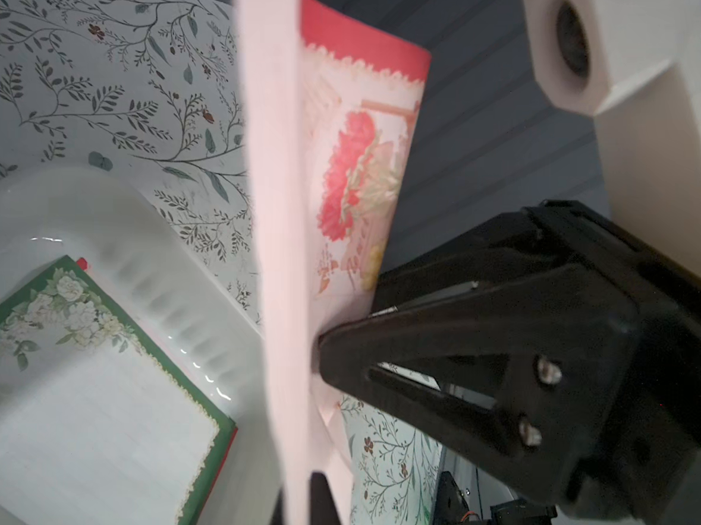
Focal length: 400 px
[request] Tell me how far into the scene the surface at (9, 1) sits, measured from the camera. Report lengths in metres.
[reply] approximately 0.279 m
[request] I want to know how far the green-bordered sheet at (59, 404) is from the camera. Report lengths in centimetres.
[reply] approximately 21.0 cm
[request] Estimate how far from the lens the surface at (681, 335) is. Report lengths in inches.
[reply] approximately 3.9 in
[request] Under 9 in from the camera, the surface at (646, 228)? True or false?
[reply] true
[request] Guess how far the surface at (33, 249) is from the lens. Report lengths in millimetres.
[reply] approximately 230 mm
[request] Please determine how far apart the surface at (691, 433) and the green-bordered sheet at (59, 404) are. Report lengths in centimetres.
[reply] approximately 26.9 cm
